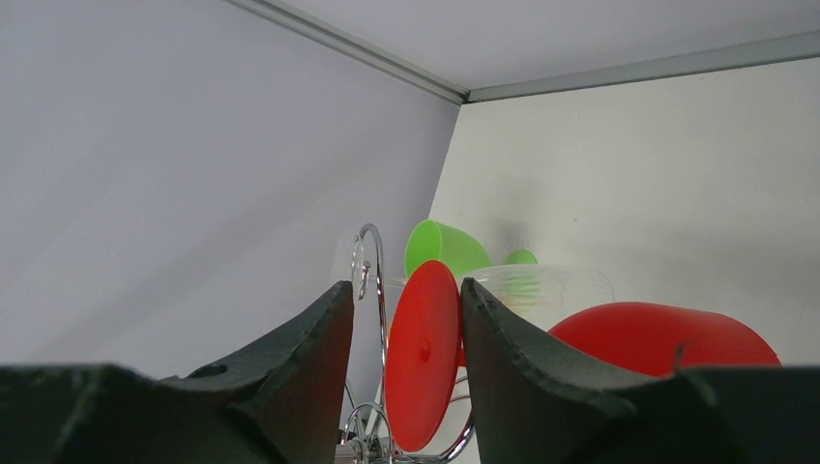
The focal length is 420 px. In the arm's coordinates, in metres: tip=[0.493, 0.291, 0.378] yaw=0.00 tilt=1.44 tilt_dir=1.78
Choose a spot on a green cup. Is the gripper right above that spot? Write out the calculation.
Green cup: at (439, 242)
Where the gripper would land: (803, 365)
Offset right in the image ~ -0.262 m
Offset up in the image ~ 0.171 m
Image right, in the arm's axes = (cos(yaw), sin(yaw)) = (cos(0.00), sin(0.00)) = (1.000, 0.000)
Image up, in the arm's axes = (-sin(yaw), cos(yaw)) = (0.000, 1.000)
Move = offset right * image right + offset up * image up = -0.262 * (1.000, 0.000) + 0.171 * (0.000, 1.000) = (-0.262, 0.171) m
Target = tip + move = (0.493, 0.291) + (-0.262, 0.171) = (0.231, 0.462) m
Distance to move = sqrt((-0.262)**2 + 0.171**2) = 0.313 m
Lined up (within 0.02 m)? 0.313 >= 0.02, so no
